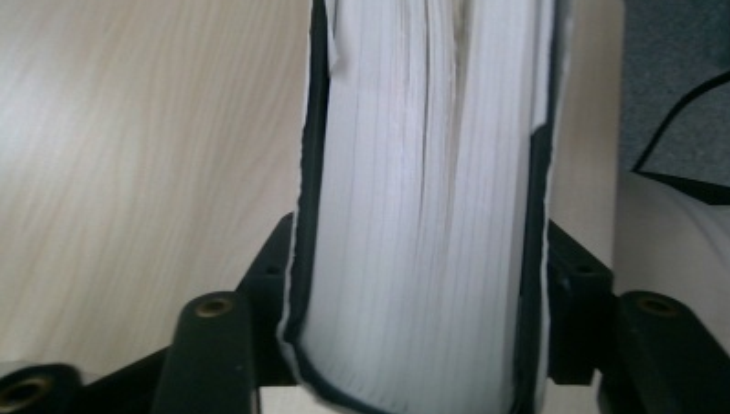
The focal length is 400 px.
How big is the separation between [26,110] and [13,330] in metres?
0.18

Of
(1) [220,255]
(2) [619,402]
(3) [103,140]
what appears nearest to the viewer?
(2) [619,402]

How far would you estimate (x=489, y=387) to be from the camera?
69 mm

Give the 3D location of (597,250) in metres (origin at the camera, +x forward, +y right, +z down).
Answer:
(0.266, 0.158, 0.029)

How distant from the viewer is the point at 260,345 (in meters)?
0.08

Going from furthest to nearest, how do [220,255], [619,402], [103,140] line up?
1. [103,140]
2. [220,255]
3. [619,402]

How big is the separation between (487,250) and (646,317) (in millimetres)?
27

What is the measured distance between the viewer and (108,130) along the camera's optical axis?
1.079ft

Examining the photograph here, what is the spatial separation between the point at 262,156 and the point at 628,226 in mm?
319

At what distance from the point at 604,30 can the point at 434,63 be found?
0.32m

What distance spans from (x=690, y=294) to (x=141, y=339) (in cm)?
42.6

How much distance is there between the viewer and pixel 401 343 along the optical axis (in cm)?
7.3

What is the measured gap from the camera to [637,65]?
1105 millimetres

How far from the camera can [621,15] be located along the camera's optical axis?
31.6cm

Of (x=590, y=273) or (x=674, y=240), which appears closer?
(x=590, y=273)

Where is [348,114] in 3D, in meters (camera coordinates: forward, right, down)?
(0.080, -0.003, -0.019)

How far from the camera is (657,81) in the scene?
42.84 inches

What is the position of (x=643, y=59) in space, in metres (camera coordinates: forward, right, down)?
(1.109, 0.792, -0.420)

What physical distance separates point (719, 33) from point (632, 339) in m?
1.53

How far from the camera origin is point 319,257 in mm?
79

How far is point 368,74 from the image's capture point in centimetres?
8.0

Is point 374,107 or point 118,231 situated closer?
point 374,107

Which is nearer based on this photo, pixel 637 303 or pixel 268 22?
pixel 637 303
